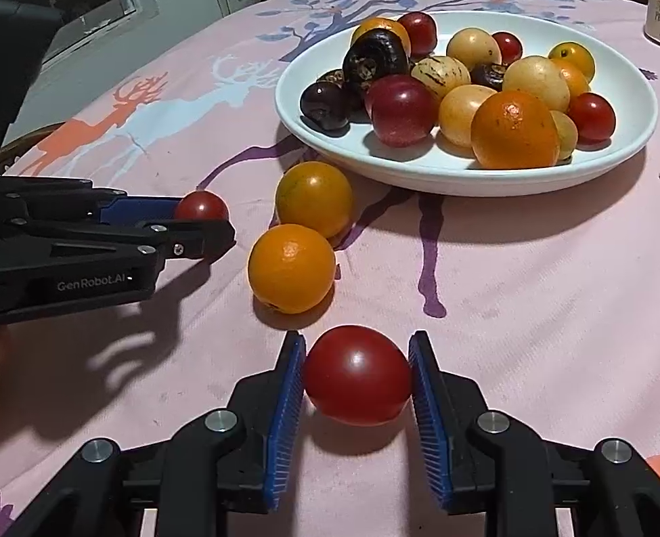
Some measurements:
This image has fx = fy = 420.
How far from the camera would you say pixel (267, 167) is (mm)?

256 mm.

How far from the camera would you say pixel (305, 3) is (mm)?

543 mm.

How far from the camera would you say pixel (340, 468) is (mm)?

129 mm.

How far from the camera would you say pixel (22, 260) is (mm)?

103 mm.

